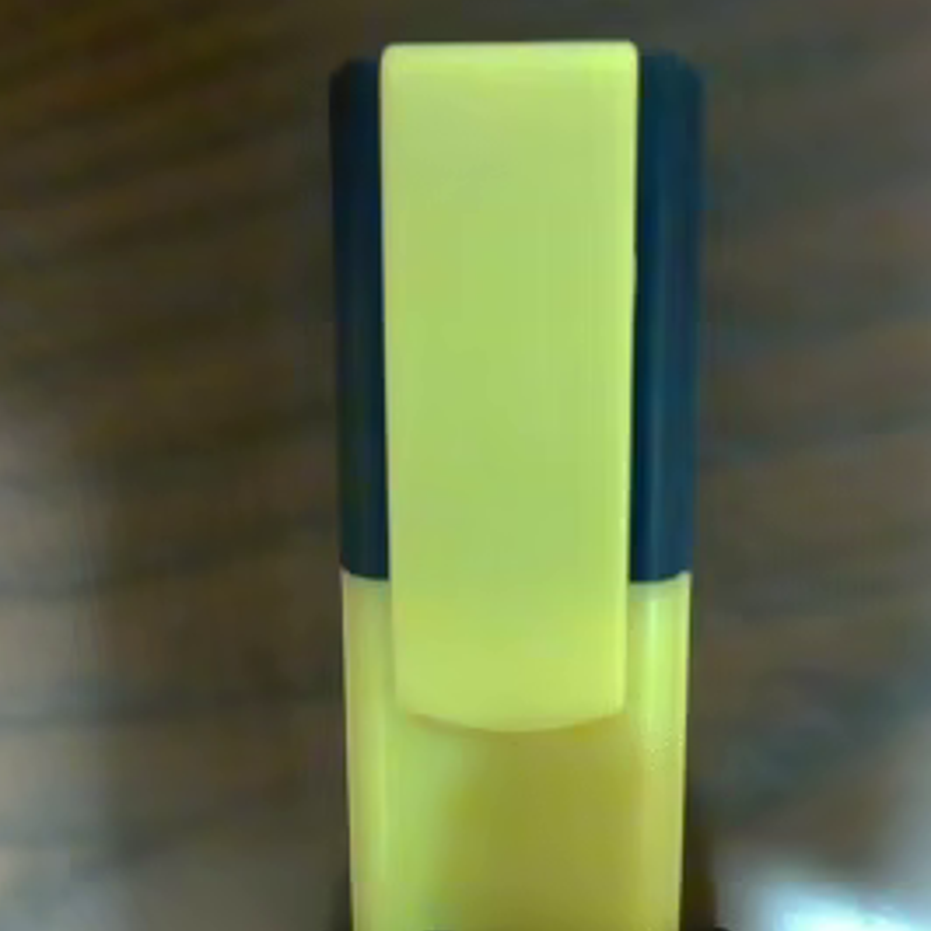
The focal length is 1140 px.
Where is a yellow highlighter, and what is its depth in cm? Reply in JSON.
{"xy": [512, 145], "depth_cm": 6.8}
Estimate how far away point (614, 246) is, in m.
0.069
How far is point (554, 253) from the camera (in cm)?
6.9
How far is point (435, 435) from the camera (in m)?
0.072
